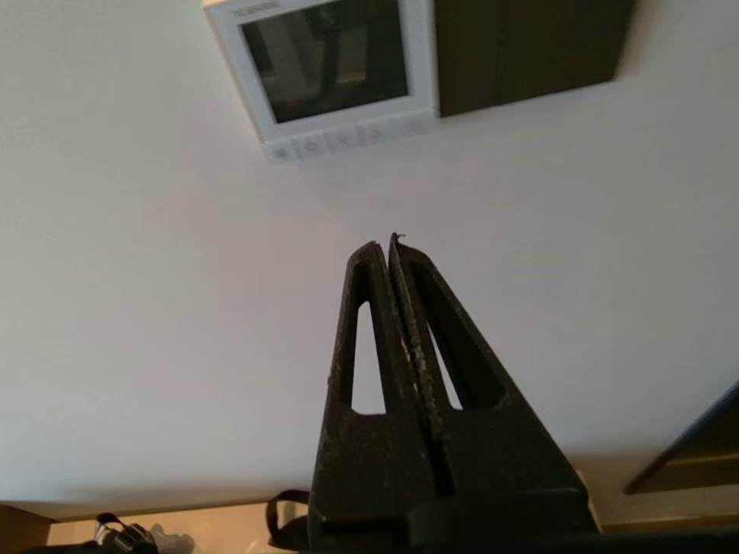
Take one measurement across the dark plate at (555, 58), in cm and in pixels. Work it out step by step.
Actual span ≈ 9.2 cm
Endpoints: (437, 58), (620, 58)
Apparent span = 620 - 437 = 183 px
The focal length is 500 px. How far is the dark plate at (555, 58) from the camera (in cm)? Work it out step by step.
Distance from the camera = focal length · actual span / apparent span = 500 · 9.2 / 183 = 25.1 cm
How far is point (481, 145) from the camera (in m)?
0.28
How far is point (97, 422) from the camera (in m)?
0.53
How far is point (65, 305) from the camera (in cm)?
37.8
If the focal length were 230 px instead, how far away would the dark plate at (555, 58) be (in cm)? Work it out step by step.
Distance from the camera = focal length · actual span / apparent span = 230 · 9.2 / 183 = 11.6 cm
